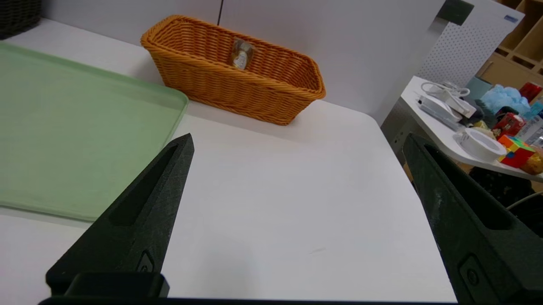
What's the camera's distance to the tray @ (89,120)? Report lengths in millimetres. 354 mm
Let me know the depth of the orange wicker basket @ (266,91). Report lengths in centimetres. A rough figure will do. 43 cm
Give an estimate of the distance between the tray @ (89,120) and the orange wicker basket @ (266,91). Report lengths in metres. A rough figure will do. 0.25 m
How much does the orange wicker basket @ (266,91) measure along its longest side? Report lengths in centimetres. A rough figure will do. 27 cm
